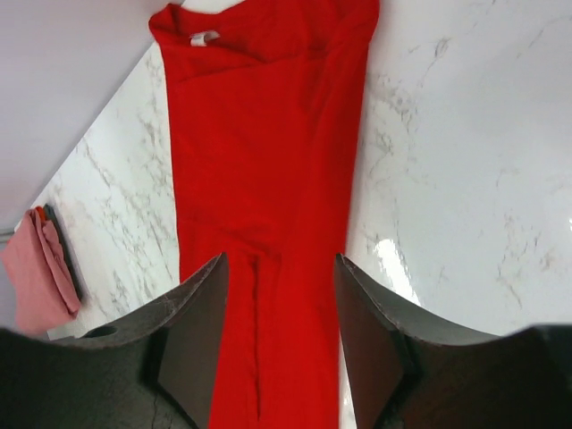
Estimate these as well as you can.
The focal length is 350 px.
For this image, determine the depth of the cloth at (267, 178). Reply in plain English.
The range from the camera to the cloth at (267, 178) is 33.8 cm.
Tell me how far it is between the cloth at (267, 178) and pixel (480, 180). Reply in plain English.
The distance from the cloth at (267, 178) to pixel (480, 180) is 18.1 cm.
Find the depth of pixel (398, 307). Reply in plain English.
Relative to the camera, pixel (398, 307) sits at a depth of 9.0 cm.
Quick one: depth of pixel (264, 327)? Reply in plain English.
The distance from the camera to pixel (264, 327) is 36.9 cm.
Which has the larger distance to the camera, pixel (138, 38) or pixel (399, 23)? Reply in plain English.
Comparing how far pixel (138, 38) and pixel (399, 23) are from the camera, the farther is pixel (138, 38).
